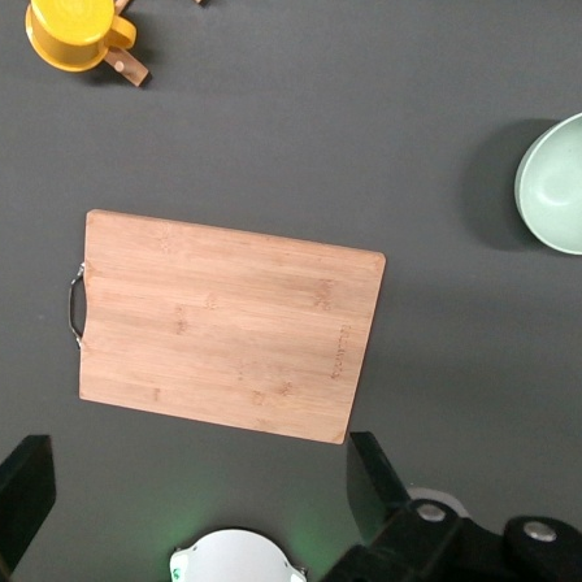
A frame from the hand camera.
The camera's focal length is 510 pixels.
Q1. Grasp planning: width of the wooden cutting board at (227, 328)? (Unit: cm) Tell me briefly.
A1. About 32.4 cm across.

